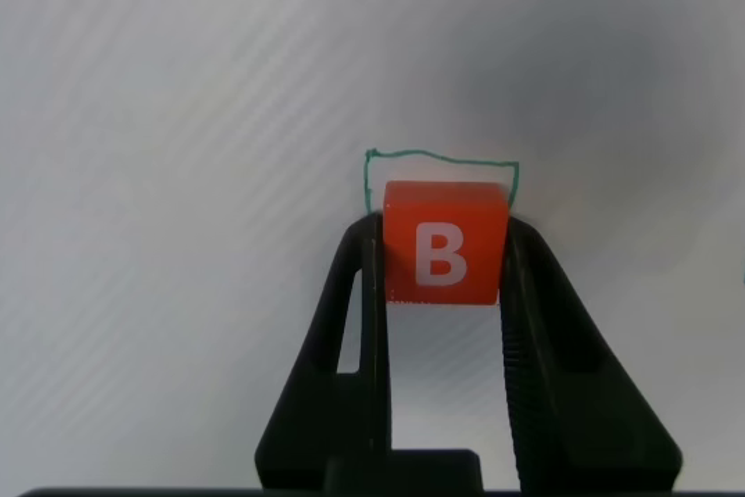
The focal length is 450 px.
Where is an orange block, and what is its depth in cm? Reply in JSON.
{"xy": [446, 217], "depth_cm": 10.8}
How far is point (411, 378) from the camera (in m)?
0.150
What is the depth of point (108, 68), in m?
0.106
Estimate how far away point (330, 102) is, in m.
0.109
